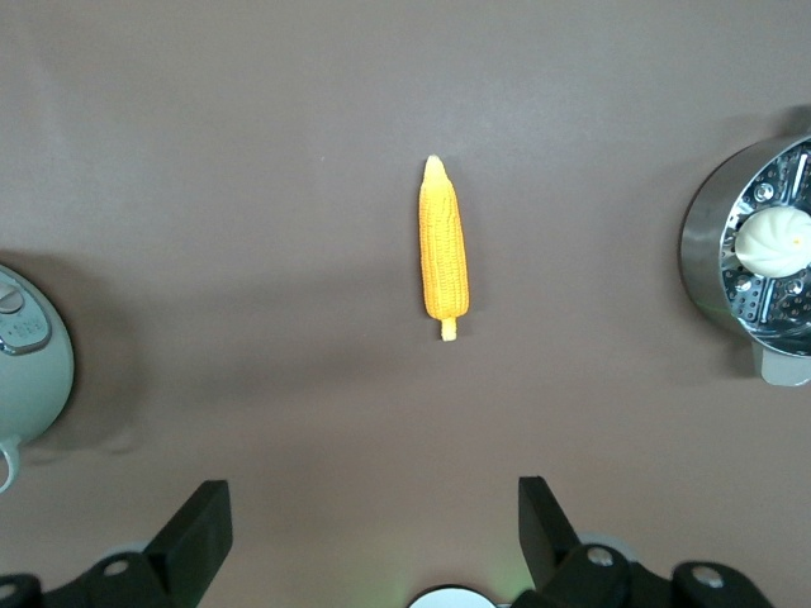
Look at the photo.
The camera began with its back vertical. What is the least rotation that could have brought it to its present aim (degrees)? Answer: 78 deg
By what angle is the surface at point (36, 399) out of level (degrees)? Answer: 89 deg
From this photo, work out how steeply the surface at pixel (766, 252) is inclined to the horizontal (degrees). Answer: 23 deg
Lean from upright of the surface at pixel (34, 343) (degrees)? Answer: 4 deg
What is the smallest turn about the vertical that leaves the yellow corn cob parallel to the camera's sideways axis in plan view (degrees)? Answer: 83 deg
